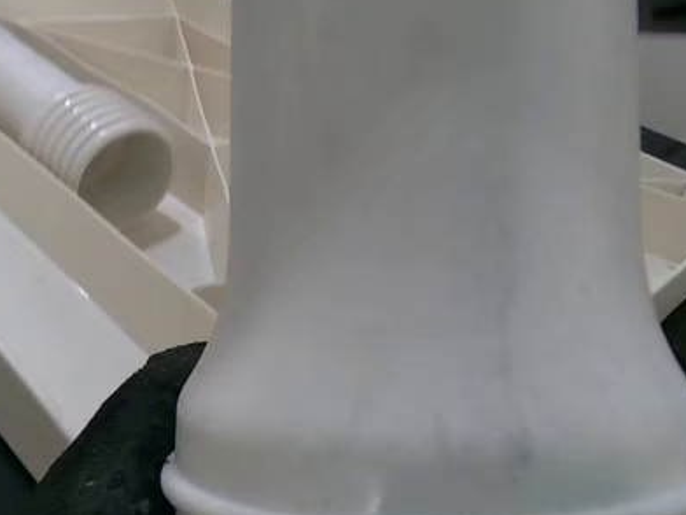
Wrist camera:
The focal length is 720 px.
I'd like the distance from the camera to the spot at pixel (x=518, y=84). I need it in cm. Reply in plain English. It's about 5.5 centimeters away.
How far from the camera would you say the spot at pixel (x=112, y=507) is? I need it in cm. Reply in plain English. I'd say 5.9 centimeters.
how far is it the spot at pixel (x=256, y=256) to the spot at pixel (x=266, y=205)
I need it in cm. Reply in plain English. That's roughly 0.4 centimeters.
